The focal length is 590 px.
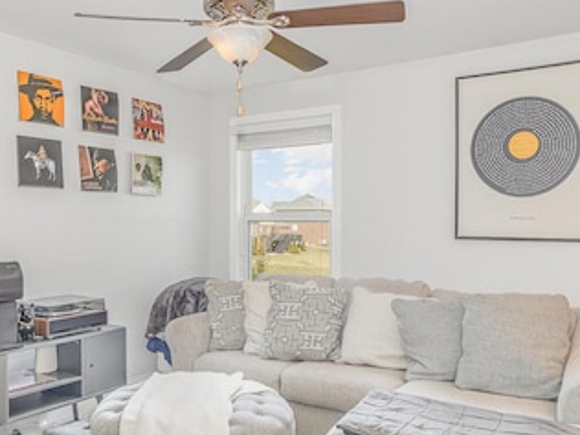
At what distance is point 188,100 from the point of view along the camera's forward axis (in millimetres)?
4900

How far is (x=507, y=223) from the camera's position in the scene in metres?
3.85

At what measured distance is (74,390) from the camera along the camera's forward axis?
3365mm

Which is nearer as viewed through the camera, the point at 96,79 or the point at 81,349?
the point at 81,349

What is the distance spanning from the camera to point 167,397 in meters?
2.56

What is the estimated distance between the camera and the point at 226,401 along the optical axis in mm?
2584

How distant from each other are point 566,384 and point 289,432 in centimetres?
120

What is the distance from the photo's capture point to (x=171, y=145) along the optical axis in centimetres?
470

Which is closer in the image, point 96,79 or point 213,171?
point 96,79

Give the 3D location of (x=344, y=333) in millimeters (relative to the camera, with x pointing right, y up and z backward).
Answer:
(317, -702, -3548)

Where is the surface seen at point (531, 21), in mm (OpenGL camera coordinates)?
(1333, 1090, -3467)

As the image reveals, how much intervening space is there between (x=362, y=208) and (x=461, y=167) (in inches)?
29.7

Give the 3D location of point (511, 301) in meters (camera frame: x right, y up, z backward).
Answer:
(1.12, -0.44, -3.09)

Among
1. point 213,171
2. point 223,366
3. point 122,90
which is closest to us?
point 223,366

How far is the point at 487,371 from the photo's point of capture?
2927 millimetres

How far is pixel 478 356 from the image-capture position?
2.97 m

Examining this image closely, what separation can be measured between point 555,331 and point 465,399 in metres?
0.56

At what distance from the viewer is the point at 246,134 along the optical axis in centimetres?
499

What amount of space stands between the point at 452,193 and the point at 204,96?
2.27 metres

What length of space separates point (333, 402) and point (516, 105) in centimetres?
217

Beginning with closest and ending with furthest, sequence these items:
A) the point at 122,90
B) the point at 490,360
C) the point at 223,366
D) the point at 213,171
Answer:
the point at 490,360 → the point at 223,366 → the point at 122,90 → the point at 213,171

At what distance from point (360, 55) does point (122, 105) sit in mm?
1730
